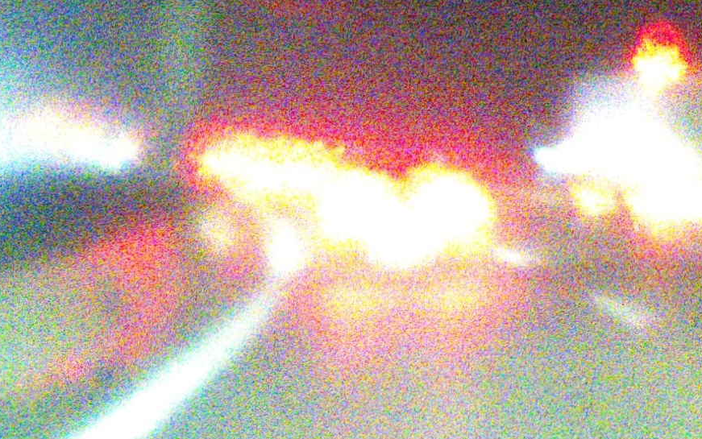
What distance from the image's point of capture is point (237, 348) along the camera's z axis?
24.0 metres

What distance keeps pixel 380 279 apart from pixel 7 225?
481 inches

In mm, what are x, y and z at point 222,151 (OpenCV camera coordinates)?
(-2645, -1385, 56896)

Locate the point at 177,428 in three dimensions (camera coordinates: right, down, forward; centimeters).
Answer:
(-109, 131, 1744)

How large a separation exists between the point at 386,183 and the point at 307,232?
119cm

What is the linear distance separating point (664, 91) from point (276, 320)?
39.2m

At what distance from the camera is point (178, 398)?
19.1 m

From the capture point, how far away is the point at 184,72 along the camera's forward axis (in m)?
56.6

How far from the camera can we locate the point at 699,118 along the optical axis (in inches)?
2620

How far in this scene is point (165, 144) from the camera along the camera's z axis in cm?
5682

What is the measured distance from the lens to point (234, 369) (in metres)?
22.3

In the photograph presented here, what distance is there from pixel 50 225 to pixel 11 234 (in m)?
0.32

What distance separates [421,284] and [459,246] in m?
0.68

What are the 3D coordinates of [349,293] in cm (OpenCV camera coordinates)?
(-2, 95, 3547)

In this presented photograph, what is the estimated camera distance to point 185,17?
56716 millimetres

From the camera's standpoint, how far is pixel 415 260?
35.3 m

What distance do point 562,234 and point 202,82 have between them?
73.0 feet

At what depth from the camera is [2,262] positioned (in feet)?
67.4
